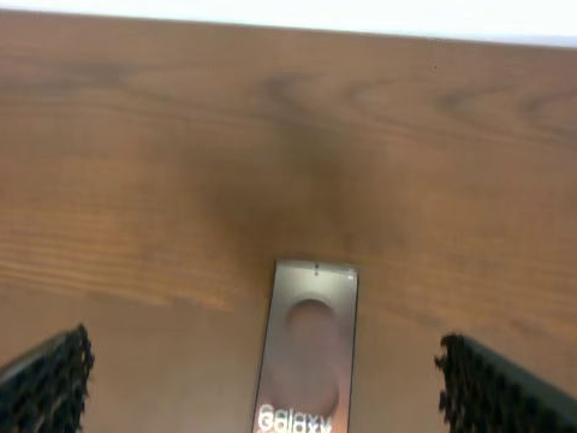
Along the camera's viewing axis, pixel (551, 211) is 39.5 cm out.
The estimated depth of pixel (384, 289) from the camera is 35.9 cm.
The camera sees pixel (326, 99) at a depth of 43.7 cm.
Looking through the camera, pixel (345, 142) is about 41.7 cm away.
